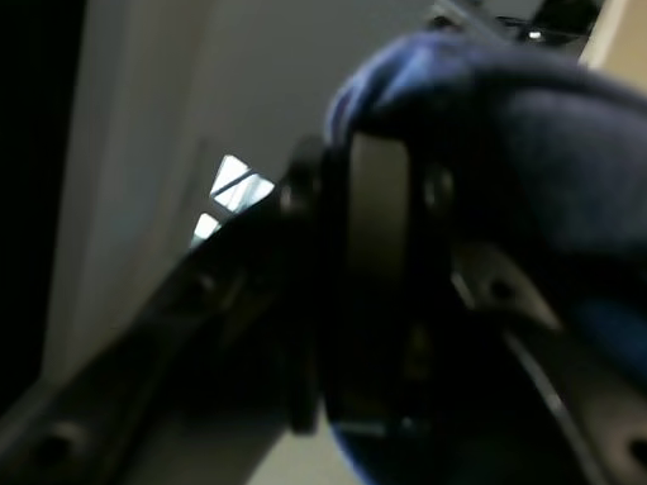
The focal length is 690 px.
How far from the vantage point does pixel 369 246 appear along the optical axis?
0.097 metres

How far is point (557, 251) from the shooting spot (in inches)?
4.46

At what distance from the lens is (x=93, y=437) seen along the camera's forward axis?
6.6 cm

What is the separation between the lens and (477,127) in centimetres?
11.4

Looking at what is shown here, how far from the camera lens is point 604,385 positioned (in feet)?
0.228

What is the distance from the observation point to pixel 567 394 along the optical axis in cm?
6.8

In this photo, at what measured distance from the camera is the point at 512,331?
0.079 metres

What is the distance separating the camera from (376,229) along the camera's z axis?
0.097 m
